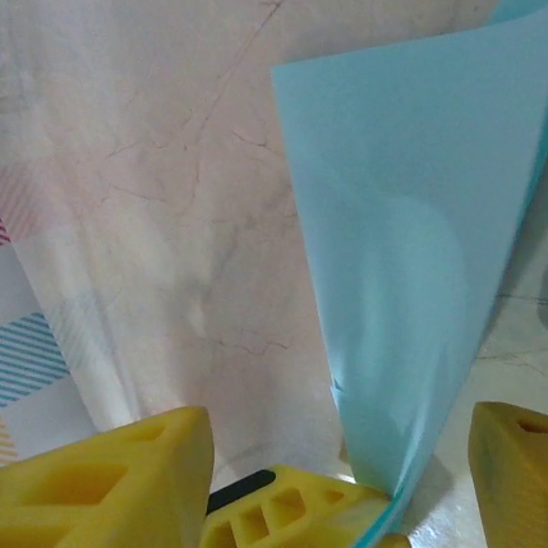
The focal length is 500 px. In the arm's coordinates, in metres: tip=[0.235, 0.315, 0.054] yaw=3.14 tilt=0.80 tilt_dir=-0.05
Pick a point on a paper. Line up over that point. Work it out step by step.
Paper: pixel (418, 139)
Going straight down, the gripper lands at: (460, 342)
Error right in the picture ≈ -0.013 m
Error up in the picture ≈ 0.047 m
Picture right, in the arm's axes = (cos(yaw), sin(yaw)) = (cos(3.14), sin(3.14)) = (-1.000, 0.002)
Picture up, in the arm's axes = (-sin(yaw), cos(yaw)) = (-0.002, -1.000)
Move = error right * picture right + error up * picture up = -0.013 * (-1.000, 0.002) + 0.047 * (-0.002, -1.000) = (0.013, -0.047) m
Target = tip + move = (0.235, 0.315) + (0.013, -0.047) = (0.248, 0.268) m
Length of the move = sqrt(0.013^2 + (-0.047)^2) = 0.049 m
Lined up already (within 0.02 m)? 0.049 >= 0.02, so no
